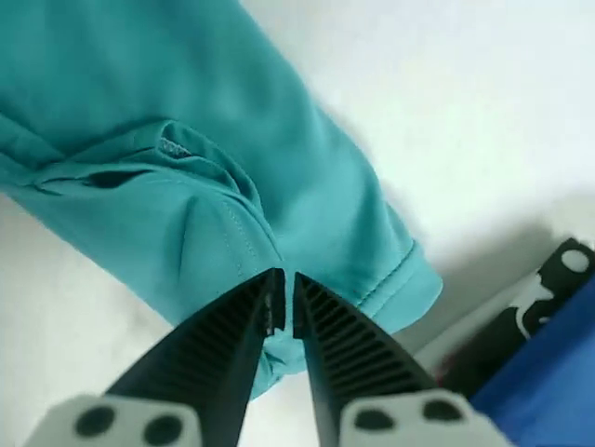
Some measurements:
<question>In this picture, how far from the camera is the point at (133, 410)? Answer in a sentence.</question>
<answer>In this image, the depth of the point at (133, 410) is roughly 7.3 cm.</answer>
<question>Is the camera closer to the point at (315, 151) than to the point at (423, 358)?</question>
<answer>yes</answer>
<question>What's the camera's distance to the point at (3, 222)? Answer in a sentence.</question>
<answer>The camera sees the point at (3, 222) at a depth of 19.0 cm.</answer>
